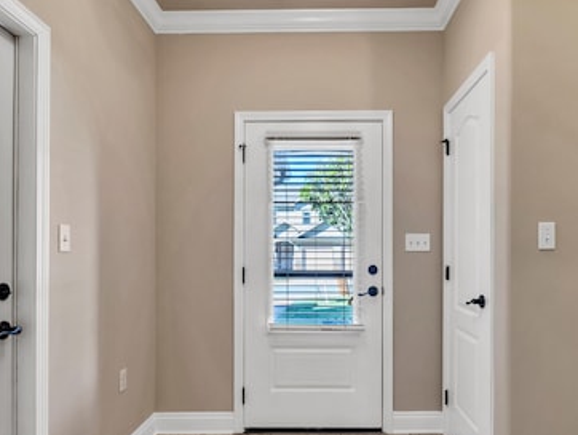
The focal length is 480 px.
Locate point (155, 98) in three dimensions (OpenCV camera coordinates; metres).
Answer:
(-0.83, -0.74, 3.22)

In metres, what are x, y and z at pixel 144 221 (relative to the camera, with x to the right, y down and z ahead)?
(-0.86, 0.04, 3.00)

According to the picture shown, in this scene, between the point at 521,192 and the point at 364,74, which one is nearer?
the point at 521,192

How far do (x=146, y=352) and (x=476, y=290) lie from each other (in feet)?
6.48

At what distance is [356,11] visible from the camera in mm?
3069

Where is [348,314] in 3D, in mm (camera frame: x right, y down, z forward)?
(390, 625, 3013)

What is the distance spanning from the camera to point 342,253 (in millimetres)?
3020

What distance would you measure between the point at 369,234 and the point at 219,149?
43.5 inches

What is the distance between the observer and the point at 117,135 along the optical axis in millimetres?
2665

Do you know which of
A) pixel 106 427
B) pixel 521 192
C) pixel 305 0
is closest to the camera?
pixel 521 192

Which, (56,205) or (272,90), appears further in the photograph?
(272,90)

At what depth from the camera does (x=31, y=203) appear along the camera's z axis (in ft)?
6.21

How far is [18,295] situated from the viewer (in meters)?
1.87

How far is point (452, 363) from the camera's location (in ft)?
9.10

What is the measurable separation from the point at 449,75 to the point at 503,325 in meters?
1.64

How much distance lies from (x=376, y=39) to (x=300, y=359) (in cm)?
210

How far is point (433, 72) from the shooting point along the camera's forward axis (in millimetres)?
3085

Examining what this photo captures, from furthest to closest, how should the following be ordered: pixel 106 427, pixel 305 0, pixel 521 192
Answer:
pixel 305 0
pixel 106 427
pixel 521 192

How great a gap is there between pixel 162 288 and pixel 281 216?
90 cm

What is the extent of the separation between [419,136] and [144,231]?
1.81 metres

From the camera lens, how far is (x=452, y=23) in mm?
2908

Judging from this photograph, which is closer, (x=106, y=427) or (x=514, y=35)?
(x=514, y=35)

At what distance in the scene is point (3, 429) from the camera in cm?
179
